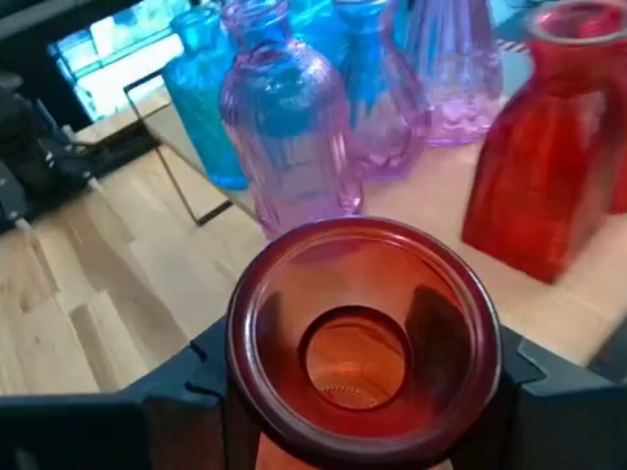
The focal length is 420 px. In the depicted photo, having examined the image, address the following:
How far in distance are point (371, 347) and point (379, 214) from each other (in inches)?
6.69

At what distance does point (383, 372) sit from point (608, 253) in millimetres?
176

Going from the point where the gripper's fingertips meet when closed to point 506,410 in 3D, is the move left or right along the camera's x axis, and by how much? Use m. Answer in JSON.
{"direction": "right", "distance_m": 0.020}

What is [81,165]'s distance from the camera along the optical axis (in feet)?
1.995

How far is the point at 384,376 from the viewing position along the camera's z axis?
0.088 m

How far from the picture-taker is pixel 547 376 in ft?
0.207

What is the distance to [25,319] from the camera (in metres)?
0.456

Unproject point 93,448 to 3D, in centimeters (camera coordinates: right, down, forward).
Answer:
(-1.9, 1.8, 3.5)

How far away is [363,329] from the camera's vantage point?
9.3cm

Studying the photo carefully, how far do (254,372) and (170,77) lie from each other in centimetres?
23.3

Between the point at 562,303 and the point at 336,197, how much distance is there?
11.9 cm

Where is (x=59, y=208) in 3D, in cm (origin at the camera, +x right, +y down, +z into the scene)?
(-36.2, -3.8, 59.3)

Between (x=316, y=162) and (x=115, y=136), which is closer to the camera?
(x=316, y=162)

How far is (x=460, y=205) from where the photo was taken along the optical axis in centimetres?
24.8

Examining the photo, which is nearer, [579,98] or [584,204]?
[579,98]

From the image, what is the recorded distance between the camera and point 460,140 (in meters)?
0.279

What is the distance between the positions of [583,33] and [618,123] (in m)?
0.038

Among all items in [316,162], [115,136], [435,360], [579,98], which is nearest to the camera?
[435,360]

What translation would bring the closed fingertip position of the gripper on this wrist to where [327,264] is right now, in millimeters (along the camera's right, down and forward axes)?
(-6, -13, -24)

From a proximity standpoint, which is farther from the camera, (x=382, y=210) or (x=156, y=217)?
(x=156, y=217)

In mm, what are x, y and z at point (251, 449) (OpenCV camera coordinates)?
(-11, 37, 72)

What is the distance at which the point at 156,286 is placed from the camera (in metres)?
0.453

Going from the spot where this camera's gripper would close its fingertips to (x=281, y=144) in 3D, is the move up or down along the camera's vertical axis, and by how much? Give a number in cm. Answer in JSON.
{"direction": "up", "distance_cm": 6.2}

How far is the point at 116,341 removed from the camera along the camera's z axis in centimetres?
41.1

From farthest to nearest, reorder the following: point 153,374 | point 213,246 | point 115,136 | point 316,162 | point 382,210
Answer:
1. point 115,136
2. point 213,246
3. point 382,210
4. point 316,162
5. point 153,374

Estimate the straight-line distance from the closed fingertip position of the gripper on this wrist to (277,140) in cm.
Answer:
11.1

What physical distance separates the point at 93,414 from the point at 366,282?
0.062 meters
